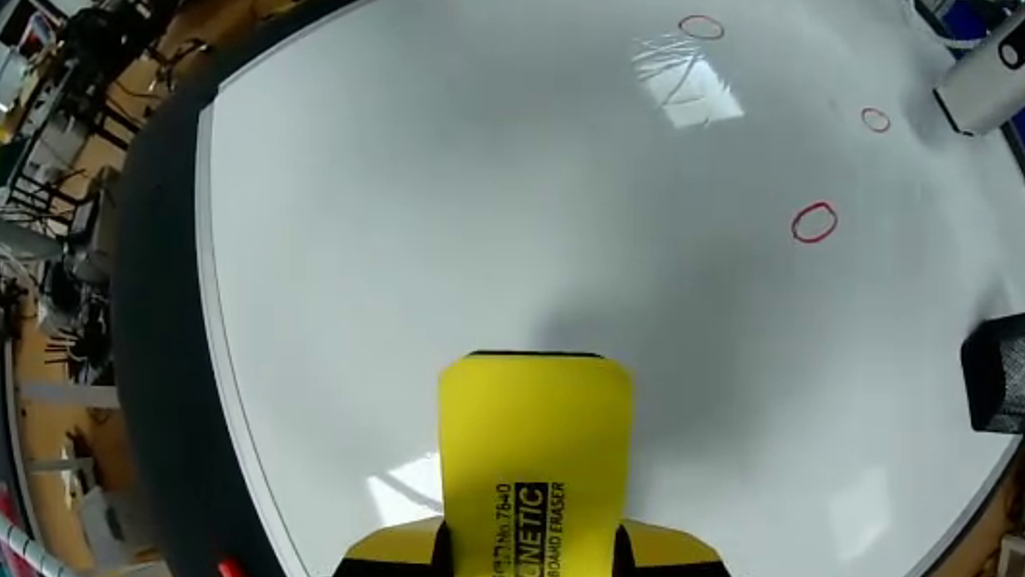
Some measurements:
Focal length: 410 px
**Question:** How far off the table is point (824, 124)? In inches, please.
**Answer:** 0.0 in

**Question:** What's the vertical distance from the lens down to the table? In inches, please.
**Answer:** 7.3 in

